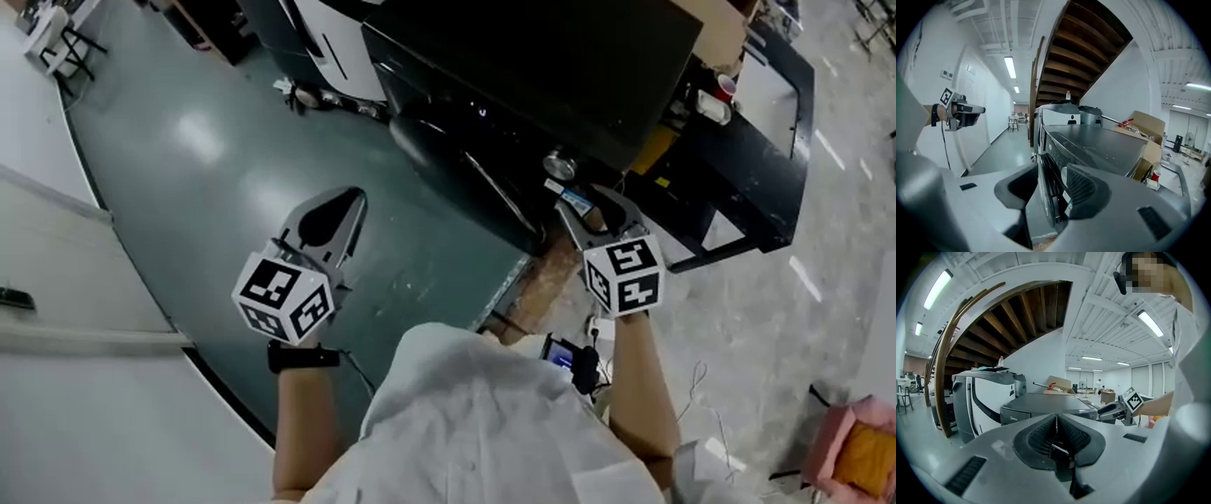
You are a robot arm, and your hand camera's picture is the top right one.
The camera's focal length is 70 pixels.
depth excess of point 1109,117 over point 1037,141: 0.18 meters
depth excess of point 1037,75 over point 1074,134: 1.21 meters
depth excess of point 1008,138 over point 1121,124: 1.81 meters
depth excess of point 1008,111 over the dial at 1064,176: 3.31 meters
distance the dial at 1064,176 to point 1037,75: 2.04 meters
